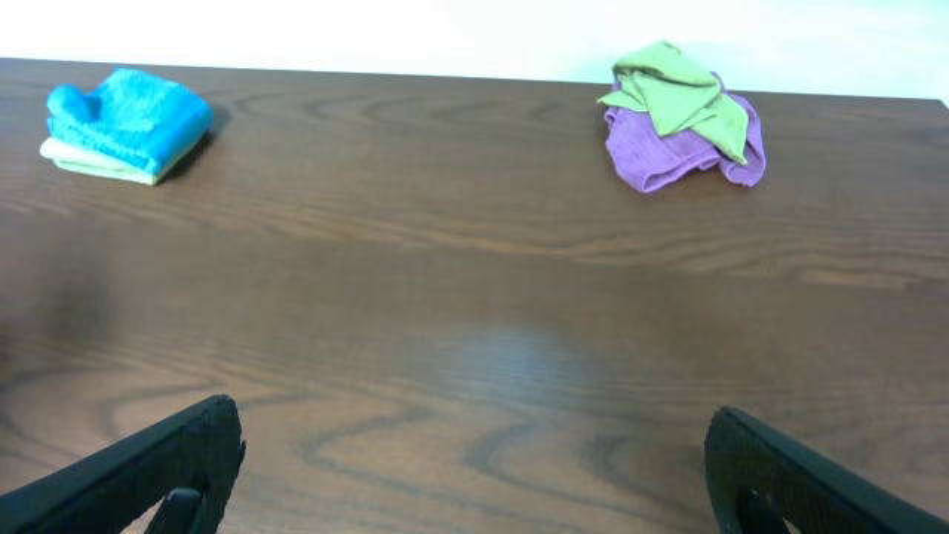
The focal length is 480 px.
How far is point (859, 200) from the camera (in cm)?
54.4
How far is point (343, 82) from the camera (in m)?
0.744
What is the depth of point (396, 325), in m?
0.464
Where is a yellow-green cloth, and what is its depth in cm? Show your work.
Pixel: (670, 88)
Edge pixels: (616, 62), (745, 134)
Size in pixels = sqrt((745 - 616)^2 + (134 - 62)^2) = 148 px
True size ≈ 19.3 cm
Depth = focal length * true size / size in pixels = 480 * 19.3 / 148 = 62.6 cm
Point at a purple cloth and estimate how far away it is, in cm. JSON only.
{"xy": [654, 157], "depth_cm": 56.1}
